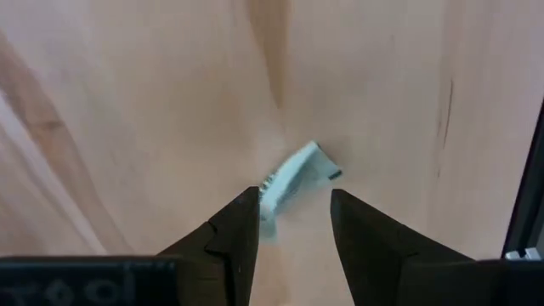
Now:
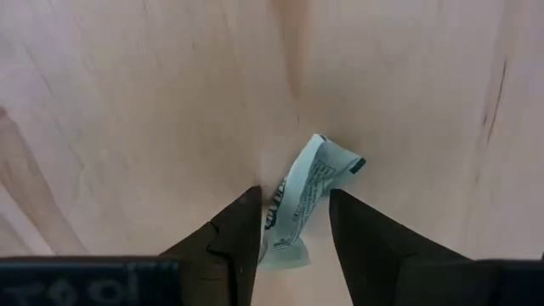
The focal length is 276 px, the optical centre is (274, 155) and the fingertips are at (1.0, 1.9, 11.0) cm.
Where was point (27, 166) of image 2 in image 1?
[75, 163]
